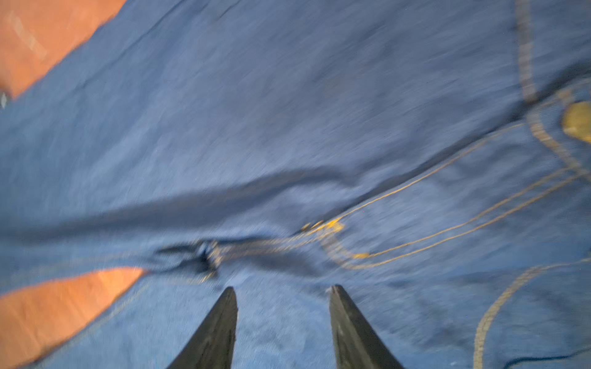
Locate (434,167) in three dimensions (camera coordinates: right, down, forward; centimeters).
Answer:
(10.2, -0.8, 14.0)

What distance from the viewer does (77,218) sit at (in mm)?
234

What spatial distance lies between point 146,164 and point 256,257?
140 millimetres

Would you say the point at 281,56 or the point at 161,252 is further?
the point at 161,252

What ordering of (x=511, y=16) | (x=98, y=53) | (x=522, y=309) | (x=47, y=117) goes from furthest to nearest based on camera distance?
(x=47, y=117) > (x=98, y=53) > (x=522, y=309) > (x=511, y=16)

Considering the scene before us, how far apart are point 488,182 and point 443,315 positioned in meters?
0.108

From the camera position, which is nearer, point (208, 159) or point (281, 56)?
point (281, 56)

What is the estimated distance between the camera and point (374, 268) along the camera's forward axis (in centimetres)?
15.1

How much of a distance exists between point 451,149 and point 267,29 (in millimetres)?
160

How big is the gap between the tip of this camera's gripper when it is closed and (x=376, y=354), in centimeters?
4.5

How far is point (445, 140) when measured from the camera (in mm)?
150

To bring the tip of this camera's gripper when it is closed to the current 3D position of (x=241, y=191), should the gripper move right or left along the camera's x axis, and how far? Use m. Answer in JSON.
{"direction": "left", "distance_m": 0.038}

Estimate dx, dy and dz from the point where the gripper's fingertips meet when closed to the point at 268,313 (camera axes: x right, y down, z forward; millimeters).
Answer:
(-14, 75, 113)

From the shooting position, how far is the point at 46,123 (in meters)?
0.219

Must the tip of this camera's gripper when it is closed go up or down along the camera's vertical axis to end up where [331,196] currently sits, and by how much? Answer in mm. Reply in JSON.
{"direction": "up", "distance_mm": 39}

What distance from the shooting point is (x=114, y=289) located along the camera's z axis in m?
0.245

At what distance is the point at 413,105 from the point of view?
0.495 ft

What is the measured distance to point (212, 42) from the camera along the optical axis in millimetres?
172

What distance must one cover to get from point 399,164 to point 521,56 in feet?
0.315

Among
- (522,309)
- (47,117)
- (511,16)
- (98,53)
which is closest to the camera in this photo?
(511,16)

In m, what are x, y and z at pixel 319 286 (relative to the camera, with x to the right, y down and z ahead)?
(0.033, 0.089, 0.186)

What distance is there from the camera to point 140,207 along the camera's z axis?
0.215 m

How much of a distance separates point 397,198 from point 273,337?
6.96 inches

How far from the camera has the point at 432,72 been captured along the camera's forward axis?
14.5 centimetres

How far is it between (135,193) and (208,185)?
0.272ft

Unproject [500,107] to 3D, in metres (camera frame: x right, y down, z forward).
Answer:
(0.148, -0.046, 0.141)
